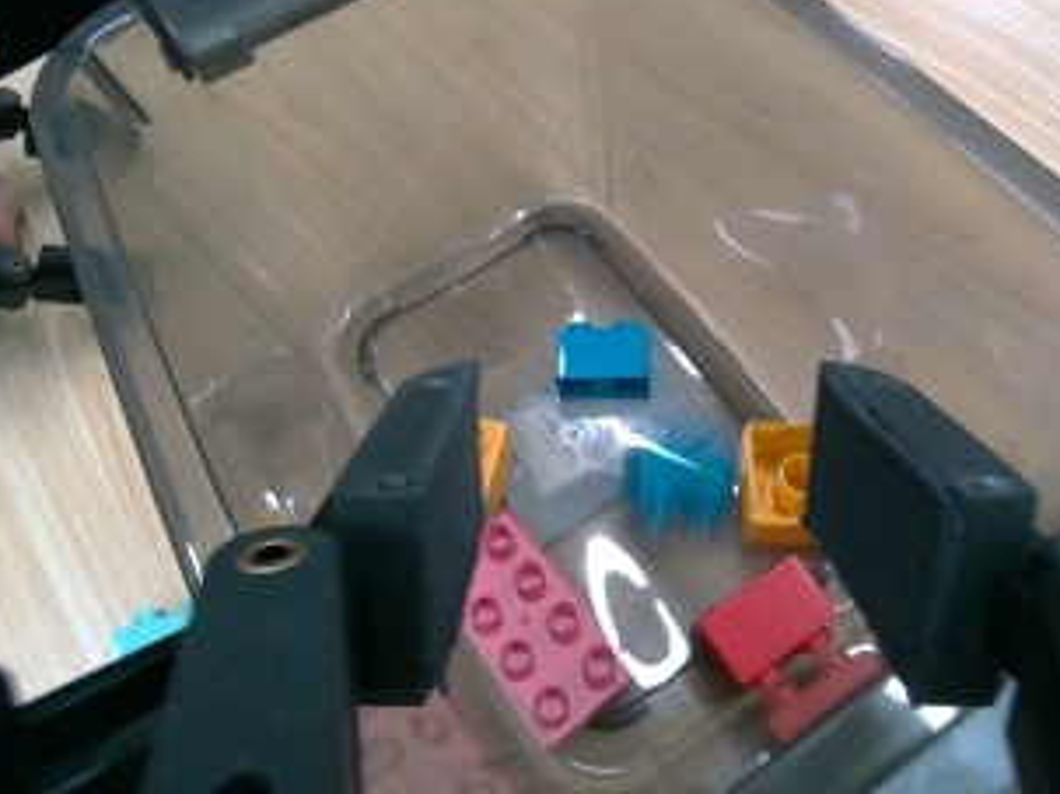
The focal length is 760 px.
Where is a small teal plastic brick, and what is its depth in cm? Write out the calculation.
Location: (599, 351)
Edges: (557, 360), (648, 360)
Size in the image = 648 - 557 = 91 px
True size: about 3.1 cm
Distance = focal length * true size / size in the image = 760 * 3.1 / 91 = 25.9 cm
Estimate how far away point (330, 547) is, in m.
0.069
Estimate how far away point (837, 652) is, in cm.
19.6
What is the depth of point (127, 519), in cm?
26.6
